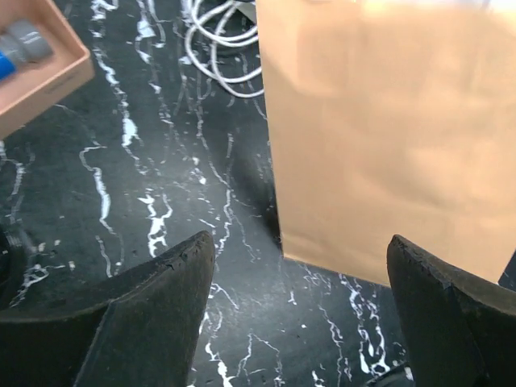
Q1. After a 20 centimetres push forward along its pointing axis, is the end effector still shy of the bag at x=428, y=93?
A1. no

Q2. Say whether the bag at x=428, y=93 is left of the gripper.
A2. no

